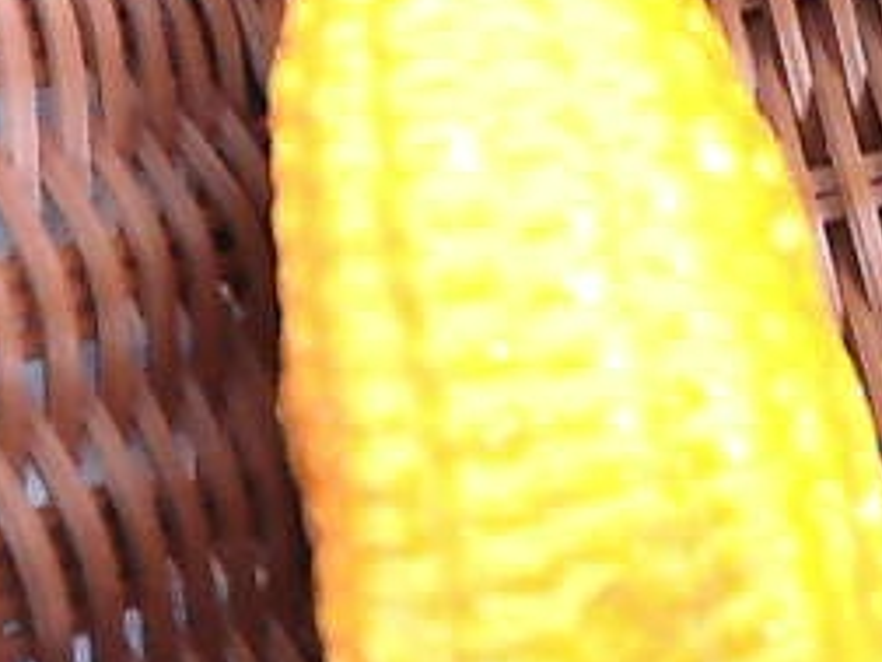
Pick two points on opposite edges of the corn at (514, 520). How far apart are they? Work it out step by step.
Real size ~ 4.2 cm
Endpoints: (318, 554), (877, 460)
Size in the image = sqrt((877 - 318)**2 + (554 - 460)**2) = 567 px
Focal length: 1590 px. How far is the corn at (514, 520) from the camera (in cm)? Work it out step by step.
Distance = focal length * real size / size in the image = 1590 * 4.2 / 567 = 11.8 cm
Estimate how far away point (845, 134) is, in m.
0.152
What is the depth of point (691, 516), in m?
0.109
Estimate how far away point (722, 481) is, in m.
0.110
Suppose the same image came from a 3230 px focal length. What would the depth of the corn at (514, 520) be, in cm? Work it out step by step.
Distance = focal length * real size / size in the image = 3230 * 4.2 / 567 = 23.9 cm
